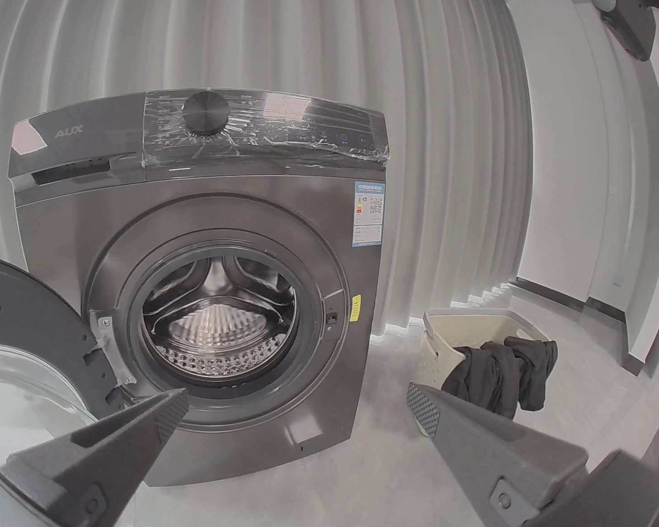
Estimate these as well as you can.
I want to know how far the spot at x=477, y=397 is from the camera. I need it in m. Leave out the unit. 0.473
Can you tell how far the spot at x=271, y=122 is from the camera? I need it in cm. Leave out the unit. 28.1
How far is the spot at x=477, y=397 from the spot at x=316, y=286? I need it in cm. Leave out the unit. 48.3
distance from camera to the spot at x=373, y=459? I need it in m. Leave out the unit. 0.548
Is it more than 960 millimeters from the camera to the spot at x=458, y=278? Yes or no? Yes.
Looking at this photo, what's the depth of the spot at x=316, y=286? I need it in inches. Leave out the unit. 15.7
